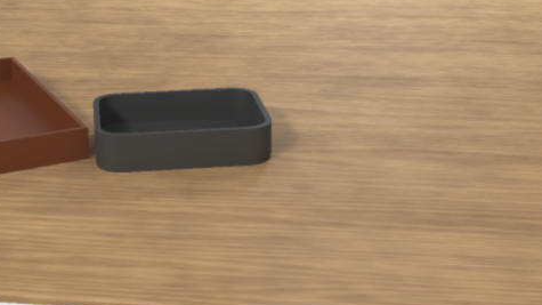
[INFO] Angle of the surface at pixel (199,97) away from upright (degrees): 0
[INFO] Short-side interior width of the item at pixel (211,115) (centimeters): 11
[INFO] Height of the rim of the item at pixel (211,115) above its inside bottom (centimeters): 3
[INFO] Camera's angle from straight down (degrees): 69
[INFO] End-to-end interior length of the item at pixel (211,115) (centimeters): 14
